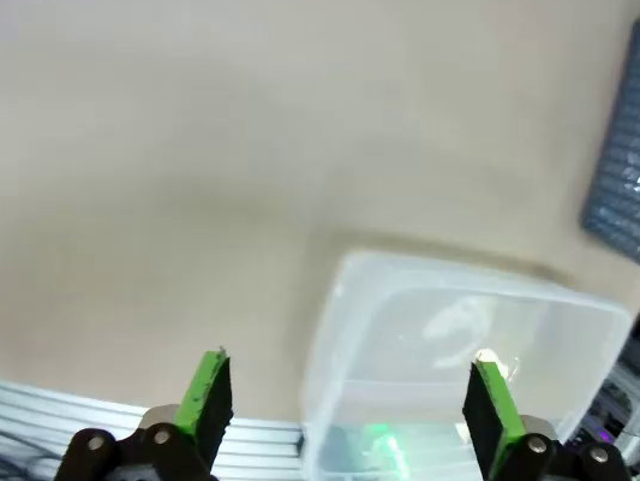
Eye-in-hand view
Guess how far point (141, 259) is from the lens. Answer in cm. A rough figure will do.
Around 32 cm.

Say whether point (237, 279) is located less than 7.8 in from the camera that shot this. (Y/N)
N

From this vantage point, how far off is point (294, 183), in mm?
That's 334 mm.

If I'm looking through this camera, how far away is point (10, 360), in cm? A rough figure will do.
Point (10, 360) sits about 31 cm away.

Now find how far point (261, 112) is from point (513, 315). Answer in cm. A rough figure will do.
Straight line: 35 cm.

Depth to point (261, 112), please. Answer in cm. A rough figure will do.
31 cm, roughly.

